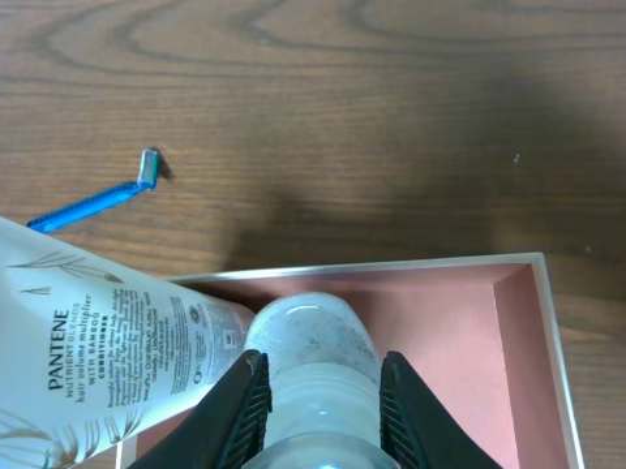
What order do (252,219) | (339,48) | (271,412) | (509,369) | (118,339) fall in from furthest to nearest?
(339,48) > (252,219) > (509,369) > (118,339) > (271,412)

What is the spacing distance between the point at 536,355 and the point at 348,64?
23.9 cm

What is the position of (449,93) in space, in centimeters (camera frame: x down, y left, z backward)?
(-10.2, -9.8, -30.2)

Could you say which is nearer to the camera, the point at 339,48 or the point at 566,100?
the point at 566,100

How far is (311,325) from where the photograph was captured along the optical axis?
0.13 meters

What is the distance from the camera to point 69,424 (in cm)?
11.6

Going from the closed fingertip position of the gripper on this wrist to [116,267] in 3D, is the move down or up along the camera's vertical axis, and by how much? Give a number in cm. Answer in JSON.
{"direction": "up", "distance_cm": 2.3}

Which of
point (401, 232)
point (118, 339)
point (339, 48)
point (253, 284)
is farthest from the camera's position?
point (339, 48)

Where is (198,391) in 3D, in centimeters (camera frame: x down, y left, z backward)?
(6.5, 4.7, -17.7)

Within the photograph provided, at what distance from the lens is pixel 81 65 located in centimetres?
36.8

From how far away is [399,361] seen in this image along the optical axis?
8.9cm

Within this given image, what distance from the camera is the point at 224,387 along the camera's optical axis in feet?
0.26

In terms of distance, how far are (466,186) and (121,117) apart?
0.28m

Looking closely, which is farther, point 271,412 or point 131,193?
point 131,193

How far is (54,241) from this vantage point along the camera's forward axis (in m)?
0.13

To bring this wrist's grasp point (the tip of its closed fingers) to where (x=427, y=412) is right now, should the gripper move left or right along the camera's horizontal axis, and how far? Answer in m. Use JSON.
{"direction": "right", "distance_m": 0.017}

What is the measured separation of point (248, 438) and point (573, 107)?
30.4 centimetres

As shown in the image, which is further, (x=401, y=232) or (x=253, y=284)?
(x=401, y=232)

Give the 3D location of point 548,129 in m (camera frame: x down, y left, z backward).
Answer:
(-0.071, -0.160, -0.282)

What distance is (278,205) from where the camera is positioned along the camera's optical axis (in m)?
0.30

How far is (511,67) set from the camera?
298 mm

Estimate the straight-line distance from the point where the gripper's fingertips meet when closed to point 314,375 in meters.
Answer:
0.02

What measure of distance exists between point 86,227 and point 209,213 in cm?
10.0

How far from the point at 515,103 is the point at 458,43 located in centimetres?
6.3

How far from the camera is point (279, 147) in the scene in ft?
1.03

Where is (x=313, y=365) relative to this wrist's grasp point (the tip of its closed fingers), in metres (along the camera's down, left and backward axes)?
(0.002, 0.001, -0.024)

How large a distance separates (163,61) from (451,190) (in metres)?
0.26
